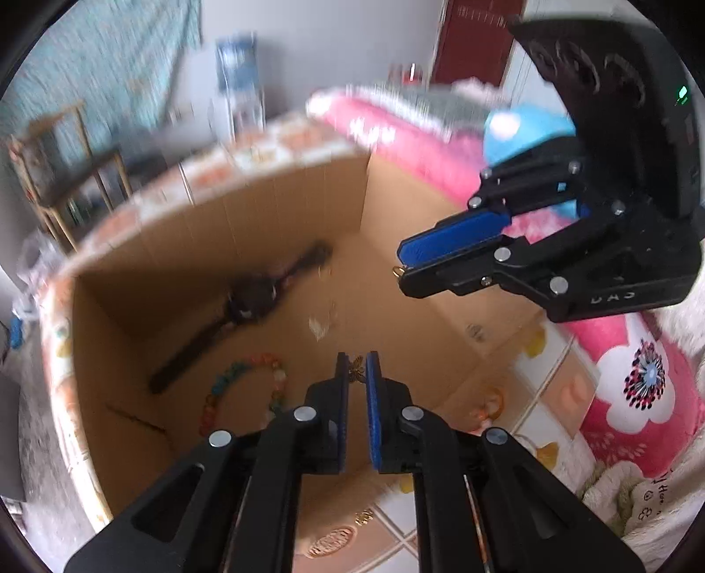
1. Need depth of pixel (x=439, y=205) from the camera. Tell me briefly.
Somewhere near 21.1 cm.
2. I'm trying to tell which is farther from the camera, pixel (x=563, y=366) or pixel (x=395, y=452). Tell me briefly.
Looks like pixel (x=563, y=366).
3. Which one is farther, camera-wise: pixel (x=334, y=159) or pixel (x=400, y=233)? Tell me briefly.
It's pixel (x=400, y=233).
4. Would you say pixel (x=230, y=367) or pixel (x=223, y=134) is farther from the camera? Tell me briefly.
Pixel (x=223, y=134) is farther.
